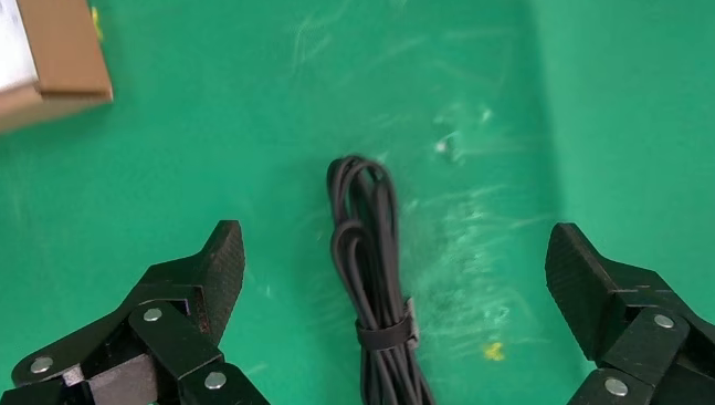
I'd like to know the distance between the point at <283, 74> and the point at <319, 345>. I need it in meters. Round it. 0.16 m
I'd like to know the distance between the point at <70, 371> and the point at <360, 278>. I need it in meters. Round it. 0.19 m
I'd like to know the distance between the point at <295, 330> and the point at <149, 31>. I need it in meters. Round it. 0.20 m
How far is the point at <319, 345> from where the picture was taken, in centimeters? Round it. 30 cm
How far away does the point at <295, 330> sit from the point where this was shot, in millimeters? 299 mm
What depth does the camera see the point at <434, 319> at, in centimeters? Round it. 28 cm
